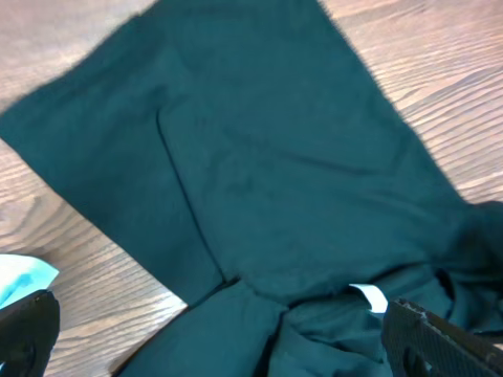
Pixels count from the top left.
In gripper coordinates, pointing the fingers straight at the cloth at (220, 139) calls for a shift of 0.3 cm to the left and 3.1 cm down.
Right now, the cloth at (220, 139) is 25.1 cm from the gripper tips.
